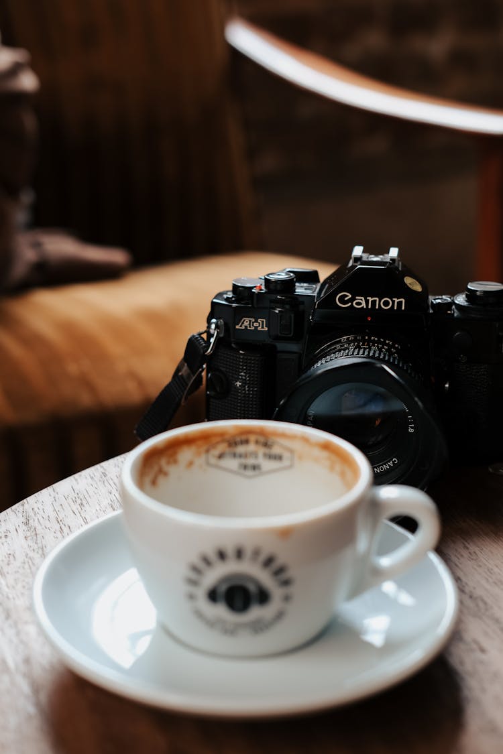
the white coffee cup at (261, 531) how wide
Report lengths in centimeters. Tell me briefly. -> The white coffee cup at (261, 531): about 9.6 cm.
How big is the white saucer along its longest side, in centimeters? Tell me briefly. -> I'd guess 12.4 cm.
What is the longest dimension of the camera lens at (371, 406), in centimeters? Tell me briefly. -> Looks like 6.7 cm.
